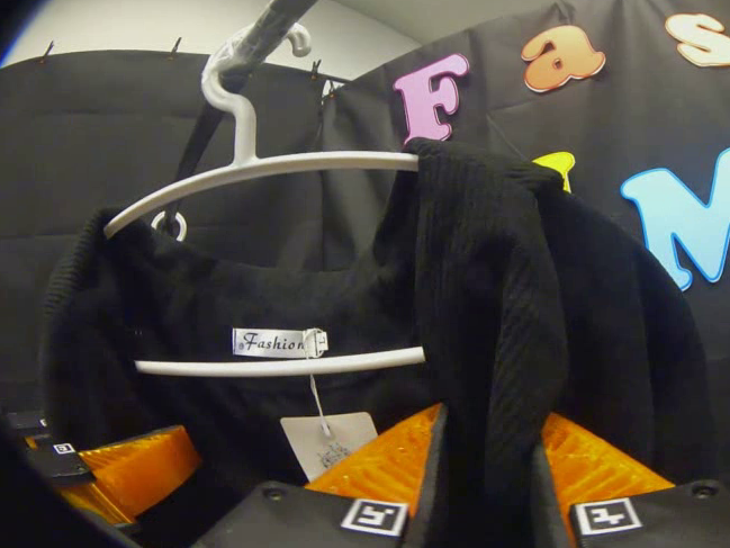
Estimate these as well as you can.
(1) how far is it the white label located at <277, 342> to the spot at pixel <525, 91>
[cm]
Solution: 90.6 cm
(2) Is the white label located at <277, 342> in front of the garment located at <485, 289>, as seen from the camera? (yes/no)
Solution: No
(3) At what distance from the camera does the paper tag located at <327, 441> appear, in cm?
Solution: 15.6 cm
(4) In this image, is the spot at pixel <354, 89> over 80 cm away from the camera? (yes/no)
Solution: Yes
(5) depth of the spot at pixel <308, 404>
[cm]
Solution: 16.3 cm
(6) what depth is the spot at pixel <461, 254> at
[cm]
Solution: 11.4 cm
